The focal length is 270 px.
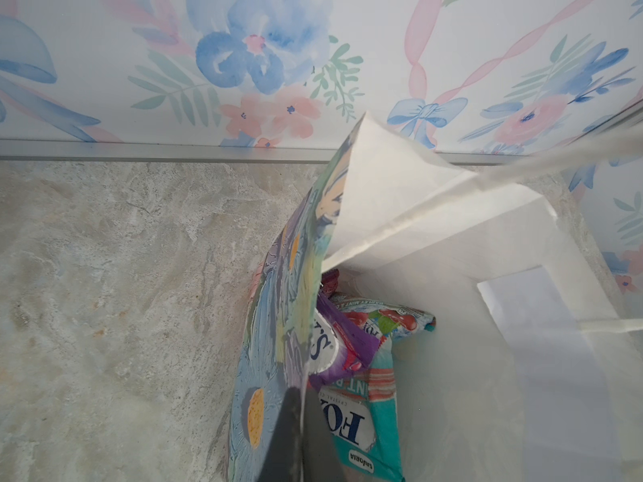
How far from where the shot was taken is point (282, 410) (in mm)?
79

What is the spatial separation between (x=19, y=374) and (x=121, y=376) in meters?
0.086

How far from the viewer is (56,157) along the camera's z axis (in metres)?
0.307

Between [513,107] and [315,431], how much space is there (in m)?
0.644

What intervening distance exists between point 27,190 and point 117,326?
17.9cm

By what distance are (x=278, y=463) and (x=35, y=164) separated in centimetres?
42.1

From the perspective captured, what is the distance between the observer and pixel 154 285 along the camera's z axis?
300 millimetres

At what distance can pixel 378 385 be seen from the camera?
217 millimetres

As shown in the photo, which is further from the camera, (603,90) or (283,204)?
(603,90)

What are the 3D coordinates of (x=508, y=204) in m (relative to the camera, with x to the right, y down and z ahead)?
(0.097, -0.018, 0.149)

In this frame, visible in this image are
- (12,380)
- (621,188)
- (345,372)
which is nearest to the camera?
(345,372)

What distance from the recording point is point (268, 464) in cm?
6.1

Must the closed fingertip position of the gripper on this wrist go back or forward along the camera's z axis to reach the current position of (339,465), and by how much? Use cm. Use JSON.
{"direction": "back", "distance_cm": 3.1}

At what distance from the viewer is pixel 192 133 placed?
37.7 centimetres

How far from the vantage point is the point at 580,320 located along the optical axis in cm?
15.4

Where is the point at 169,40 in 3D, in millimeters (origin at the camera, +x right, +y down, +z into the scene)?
(-155, -190, 269)

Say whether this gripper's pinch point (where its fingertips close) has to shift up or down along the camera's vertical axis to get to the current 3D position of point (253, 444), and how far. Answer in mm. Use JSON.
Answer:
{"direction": "down", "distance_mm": 53}

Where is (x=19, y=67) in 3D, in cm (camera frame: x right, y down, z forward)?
(-29.8, -16.0, 25.0)

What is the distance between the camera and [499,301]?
0.181m

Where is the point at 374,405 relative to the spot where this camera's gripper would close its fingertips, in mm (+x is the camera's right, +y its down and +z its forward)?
(48, 68, 120)

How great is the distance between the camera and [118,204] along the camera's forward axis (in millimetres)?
314

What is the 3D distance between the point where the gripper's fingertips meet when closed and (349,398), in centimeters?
14.9

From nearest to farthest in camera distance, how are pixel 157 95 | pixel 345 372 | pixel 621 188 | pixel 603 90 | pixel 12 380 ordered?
pixel 345 372 → pixel 12 380 → pixel 157 95 → pixel 603 90 → pixel 621 188

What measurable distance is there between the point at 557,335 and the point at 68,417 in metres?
0.397

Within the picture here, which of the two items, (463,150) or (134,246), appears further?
(463,150)

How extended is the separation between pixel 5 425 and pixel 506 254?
16.60 inches

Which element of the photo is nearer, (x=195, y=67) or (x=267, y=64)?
(x=195, y=67)
